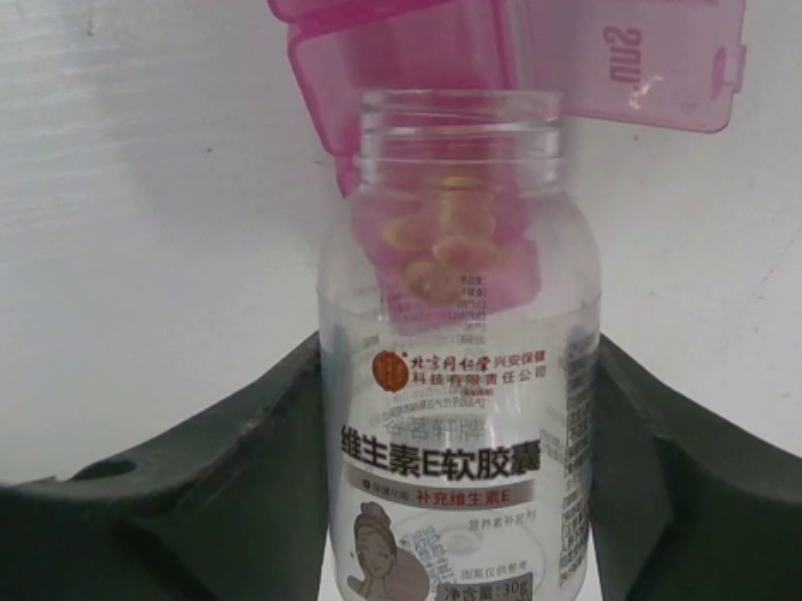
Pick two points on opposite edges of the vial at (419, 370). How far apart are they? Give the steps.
Real size ≈ 4.6 cm
Edges: (323, 370), (595, 370)
Size in the image = 595 - 323 = 272 px
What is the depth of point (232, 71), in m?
0.137
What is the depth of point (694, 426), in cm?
8.9
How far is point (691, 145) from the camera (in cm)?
17.7
